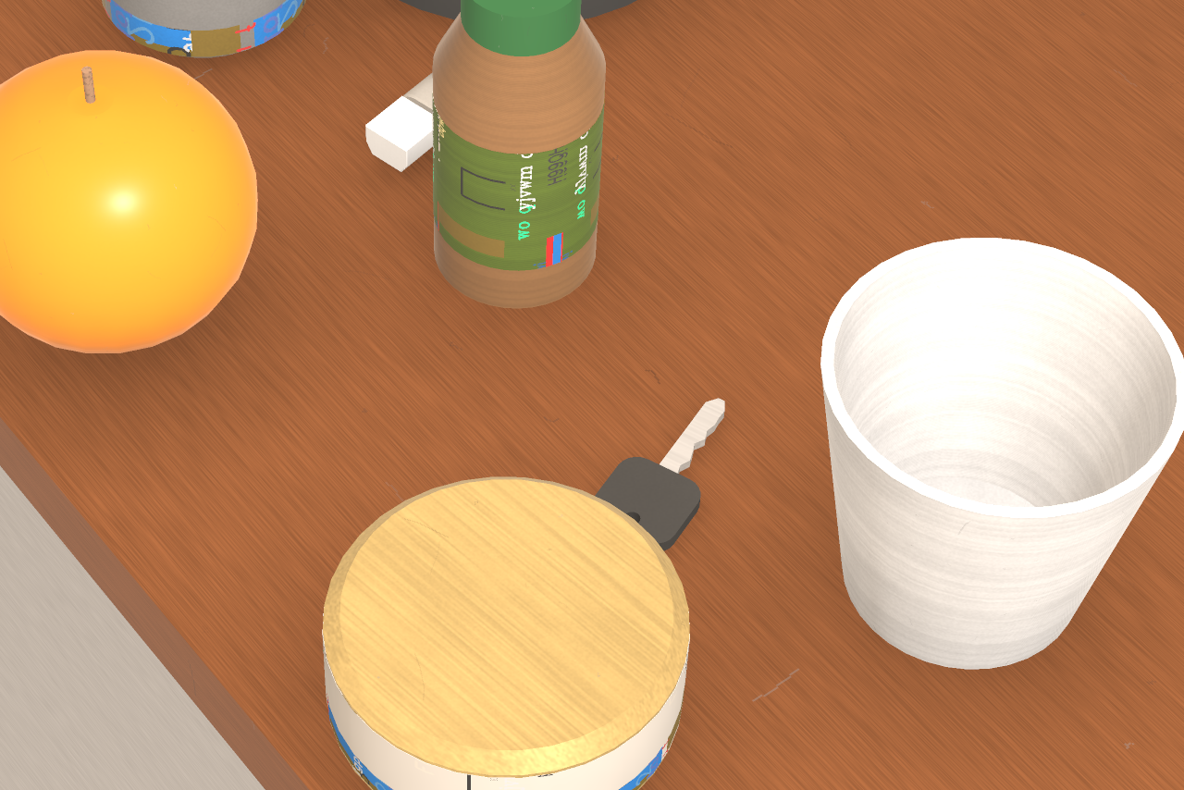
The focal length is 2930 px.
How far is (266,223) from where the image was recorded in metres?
0.80

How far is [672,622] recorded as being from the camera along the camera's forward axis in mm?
675

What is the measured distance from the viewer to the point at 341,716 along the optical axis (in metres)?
0.67

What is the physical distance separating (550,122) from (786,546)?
0.398 ft

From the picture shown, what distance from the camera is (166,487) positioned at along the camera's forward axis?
2.425 ft

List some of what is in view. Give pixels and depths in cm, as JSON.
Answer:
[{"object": "bottle", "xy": [517, 150], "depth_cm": 73.7}, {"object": "key", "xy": [662, 483], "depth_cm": 74.1}]

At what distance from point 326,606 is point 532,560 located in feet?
0.16

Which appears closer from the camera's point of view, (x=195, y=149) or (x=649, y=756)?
(x=649, y=756)

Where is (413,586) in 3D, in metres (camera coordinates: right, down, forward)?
(-0.041, 0.044, 0.679)

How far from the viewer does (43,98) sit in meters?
0.73

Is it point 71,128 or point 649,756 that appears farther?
point 71,128

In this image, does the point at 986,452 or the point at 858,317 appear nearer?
the point at 858,317

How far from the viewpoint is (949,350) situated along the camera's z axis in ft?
2.35

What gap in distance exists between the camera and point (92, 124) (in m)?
0.72

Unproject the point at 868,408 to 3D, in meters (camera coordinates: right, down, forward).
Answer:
(0.067, 0.003, 0.713)

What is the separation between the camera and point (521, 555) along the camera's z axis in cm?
68.6

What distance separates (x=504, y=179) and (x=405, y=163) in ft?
0.22

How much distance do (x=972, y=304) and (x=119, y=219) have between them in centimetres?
20.9
